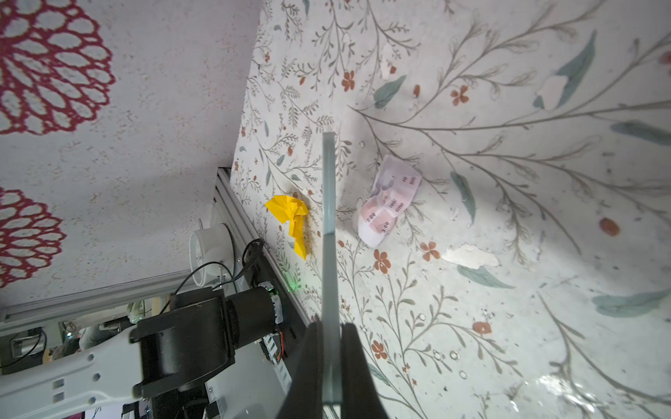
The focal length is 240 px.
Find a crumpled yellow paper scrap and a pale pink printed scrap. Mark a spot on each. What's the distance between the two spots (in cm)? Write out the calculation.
Crumpled yellow paper scrap: pixel (290, 215), depth ≈ 28.8 cm
Pale pink printed scrap: pixel (390, 203), depth ≈ 18.9 cm
Gap in the image plane ≈ 9.9 cm
Depth gap = 28.8 − 18.9 = 9.9 cm
Total distance = √(gap in the image plane² + depth gap²) = √(9.9² + 9.9²) = 14.0 cm
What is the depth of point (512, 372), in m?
0.142
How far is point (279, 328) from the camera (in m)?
0.323
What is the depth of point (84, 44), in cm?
31.7
